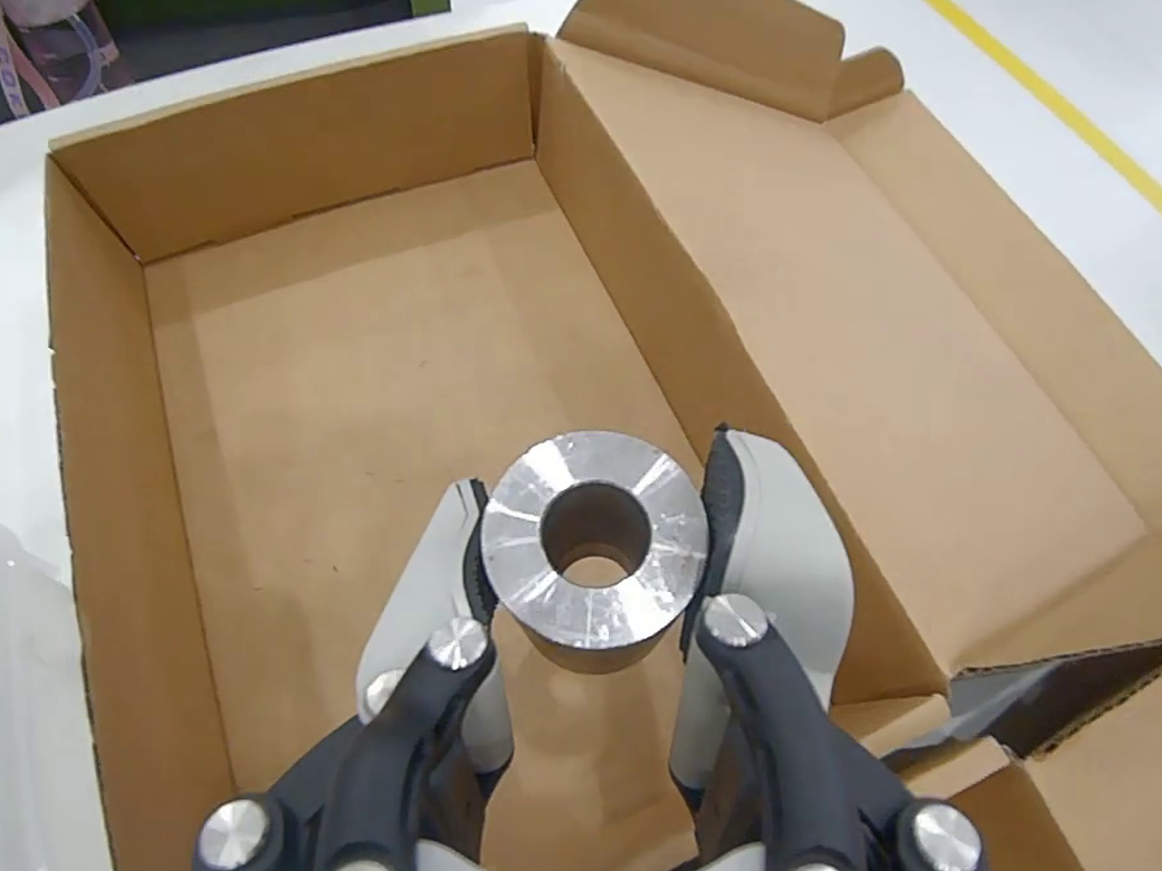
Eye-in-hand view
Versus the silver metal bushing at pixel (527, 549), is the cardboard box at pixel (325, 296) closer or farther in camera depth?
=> Farther.
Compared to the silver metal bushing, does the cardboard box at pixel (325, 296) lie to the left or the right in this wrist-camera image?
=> Left.
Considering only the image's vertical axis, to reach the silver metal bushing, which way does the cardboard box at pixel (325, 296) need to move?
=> Down.
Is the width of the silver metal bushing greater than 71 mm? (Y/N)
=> N.
